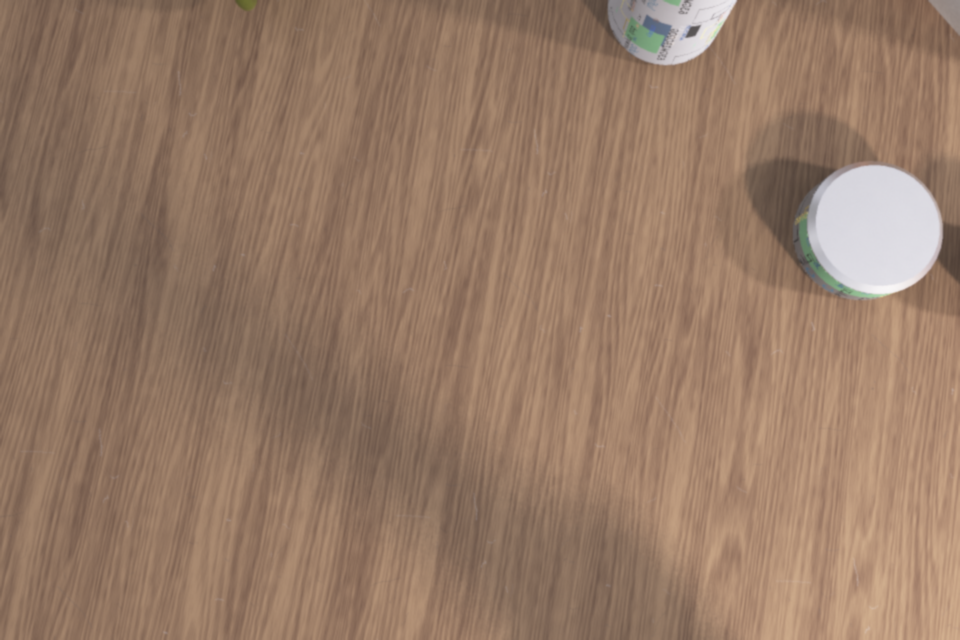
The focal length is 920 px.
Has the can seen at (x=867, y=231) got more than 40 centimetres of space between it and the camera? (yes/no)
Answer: Yes.
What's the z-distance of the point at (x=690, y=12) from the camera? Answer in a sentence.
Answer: The camera is separated from the point at (x=690, y=12) by 54.1 centimetres.
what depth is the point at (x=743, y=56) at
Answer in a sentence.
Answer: The point at (x=743, y=56) lies at roughly 62.4 centimetres from the camera.
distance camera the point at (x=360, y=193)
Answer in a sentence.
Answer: The point at (x=360, y=193) is at a depth of 61.1 centimetres.
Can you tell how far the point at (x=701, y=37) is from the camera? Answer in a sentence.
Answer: From the viewpoint of this photo, the point at (x=701, y=37) is 58.2 centimetres away.
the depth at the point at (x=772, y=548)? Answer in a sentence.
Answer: The camera's distance to the point at (x=772, y=548) comes out to 58.2 centimetres.
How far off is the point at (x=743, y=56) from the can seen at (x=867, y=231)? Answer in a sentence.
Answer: The distance of the can seen at (x=867, y=231) from the point at (x=743, y=56) is about 14.7 centimetres.
